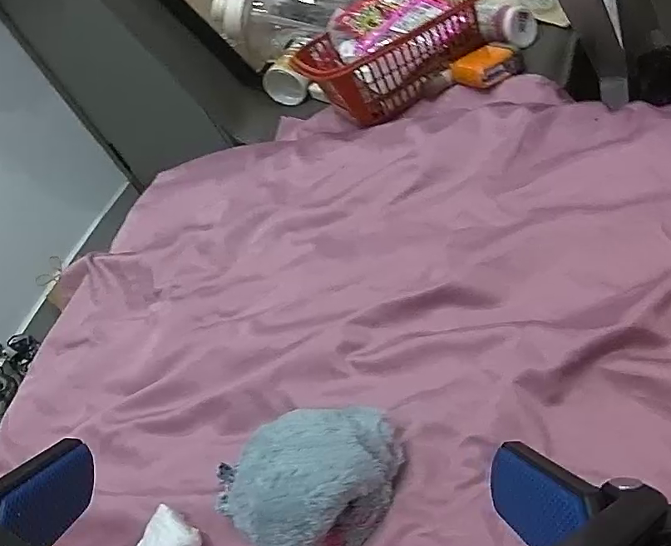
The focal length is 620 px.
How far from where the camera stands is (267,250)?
0.54m

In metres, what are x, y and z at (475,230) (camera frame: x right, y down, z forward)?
(0.098, -0.030, 0.430)

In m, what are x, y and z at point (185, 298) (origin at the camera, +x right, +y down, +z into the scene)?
(-0.134, 0.022, 0.547)

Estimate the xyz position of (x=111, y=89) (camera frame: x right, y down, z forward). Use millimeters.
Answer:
(-567, -476, 1476)

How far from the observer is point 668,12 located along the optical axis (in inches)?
30.15

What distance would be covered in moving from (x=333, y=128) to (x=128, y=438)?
40.0 centimetres

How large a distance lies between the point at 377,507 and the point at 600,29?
1.789 feet

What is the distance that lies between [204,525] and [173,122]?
1.28 metres

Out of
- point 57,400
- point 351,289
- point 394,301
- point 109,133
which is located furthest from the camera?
point 109,133

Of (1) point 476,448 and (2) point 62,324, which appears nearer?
(1) point 476,448

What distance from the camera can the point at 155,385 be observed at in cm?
49.3

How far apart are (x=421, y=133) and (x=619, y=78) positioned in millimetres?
324

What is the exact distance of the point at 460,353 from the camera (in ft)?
1.22

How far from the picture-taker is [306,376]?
1.389 ft

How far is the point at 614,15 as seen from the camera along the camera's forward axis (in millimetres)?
695

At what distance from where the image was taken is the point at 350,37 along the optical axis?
67.1 cm

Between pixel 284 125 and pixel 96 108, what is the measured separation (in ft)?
3.42

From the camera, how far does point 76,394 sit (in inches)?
21.21

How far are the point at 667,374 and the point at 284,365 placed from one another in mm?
254

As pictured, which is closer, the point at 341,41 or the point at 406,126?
the point at 406,126

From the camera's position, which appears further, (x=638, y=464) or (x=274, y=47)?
(x=274, y=47)

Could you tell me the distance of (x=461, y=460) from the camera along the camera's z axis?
0.33 m

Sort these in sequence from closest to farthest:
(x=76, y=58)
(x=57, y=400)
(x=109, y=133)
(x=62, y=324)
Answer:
(x=57, y=400), (x=62, y=324), (x=76, y=58), (x=109, y=133)
